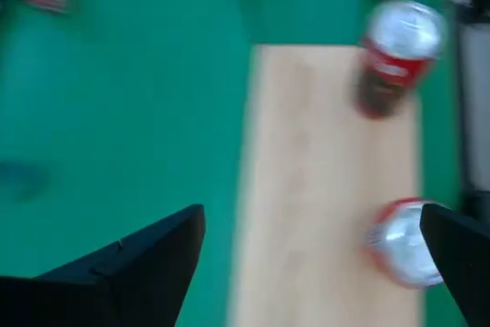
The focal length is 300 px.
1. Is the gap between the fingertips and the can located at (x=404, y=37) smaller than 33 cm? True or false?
true
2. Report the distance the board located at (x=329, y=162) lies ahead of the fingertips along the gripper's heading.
23.8 cm
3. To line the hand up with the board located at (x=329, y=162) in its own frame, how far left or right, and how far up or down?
right 4.1 cm; down 6.1 cm
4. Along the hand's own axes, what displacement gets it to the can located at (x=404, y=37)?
right 9.0 cm; up 7.3 cm; forward 17.6 cm
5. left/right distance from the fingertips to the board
right 4.1 cm
